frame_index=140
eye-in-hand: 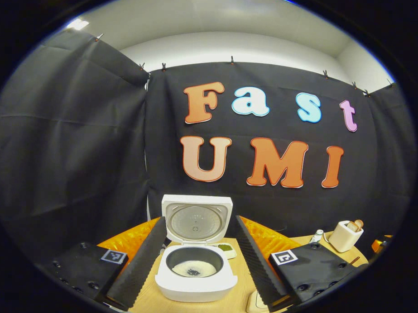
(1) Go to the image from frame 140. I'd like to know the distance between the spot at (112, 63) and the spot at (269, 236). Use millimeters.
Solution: Around 1121 millimetres, point to point.
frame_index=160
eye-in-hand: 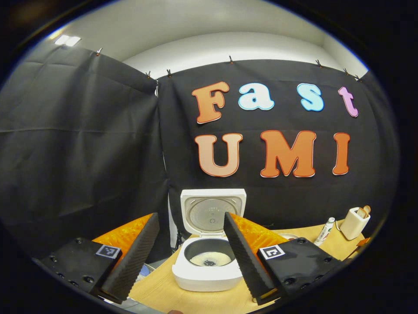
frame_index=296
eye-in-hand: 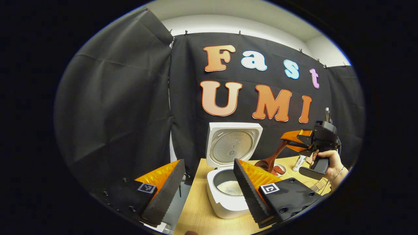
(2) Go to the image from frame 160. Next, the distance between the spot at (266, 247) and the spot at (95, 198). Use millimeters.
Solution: About 764 millimetres, straight-line.
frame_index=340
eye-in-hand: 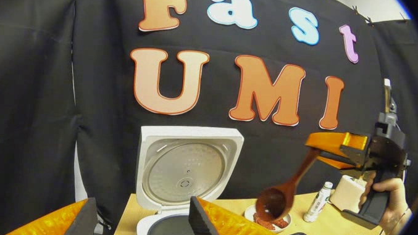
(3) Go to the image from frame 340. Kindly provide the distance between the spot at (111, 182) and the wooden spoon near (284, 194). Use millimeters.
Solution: approx 902 millimetres
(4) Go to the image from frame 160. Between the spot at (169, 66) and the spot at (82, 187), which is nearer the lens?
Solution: It looks like the spot at (82, 187) is nearer.
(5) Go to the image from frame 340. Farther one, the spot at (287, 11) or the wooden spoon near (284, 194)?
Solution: The spot at (287, 11), I'd say.
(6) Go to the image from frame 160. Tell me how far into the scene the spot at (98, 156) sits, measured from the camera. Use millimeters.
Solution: Depth: 553 millimetres.
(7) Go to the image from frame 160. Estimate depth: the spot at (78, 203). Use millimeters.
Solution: Roughly 397 millimetres.
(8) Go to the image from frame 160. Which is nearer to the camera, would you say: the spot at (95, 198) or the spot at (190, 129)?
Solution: The spot at (95, 198) is closer to the camera.
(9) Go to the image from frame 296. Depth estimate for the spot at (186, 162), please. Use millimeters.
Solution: The depth is 1024 millimetres.
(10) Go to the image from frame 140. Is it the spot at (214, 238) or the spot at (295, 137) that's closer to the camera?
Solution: The spot at (214, 238) is nearer the lens.
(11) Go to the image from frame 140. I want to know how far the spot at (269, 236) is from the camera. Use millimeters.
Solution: I'd say 100 millimetres.
